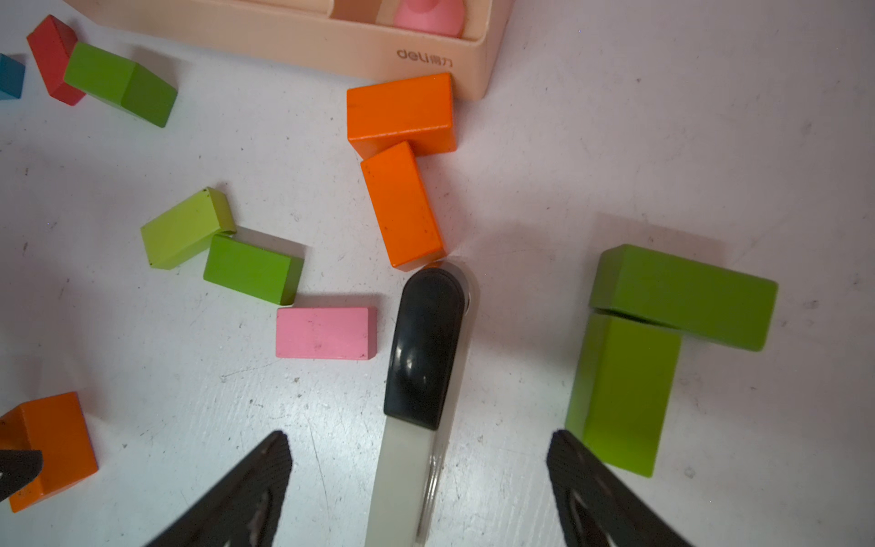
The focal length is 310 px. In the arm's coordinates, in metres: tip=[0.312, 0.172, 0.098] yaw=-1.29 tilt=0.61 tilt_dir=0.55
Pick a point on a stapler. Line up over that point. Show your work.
Stapler: at (425, 342)
Where the gripper would land: (440, 412)
Error right in the picture ≈ -0.006 m
Error up in the picture ≈ 0.028 m
Picture right, in the arm's axes = (cos(yaw), sin(yaw)) = (cos(-1.29), sin(-1.29)) = (0.277, -0.961)
Picture up, in the arm's axes = (-sin(yaw), cos(yaw)) = (0.961, 0.277)
Move = error right × picture right + error up × picture up = -0.006 × (0.277, -0.961) + 0.028 × (0.961, 0.277) = (0.025, 0.014) m
Goal = tip + move = (0.312, 0.172) + (0.025, 0.014) = (0.337, 0.186) m
Length of the move = √(0.025² + 0.014²) = 0.029 m
Lined up before moving (within 0.02 m)? 0.029 ≥ 0.02, so no
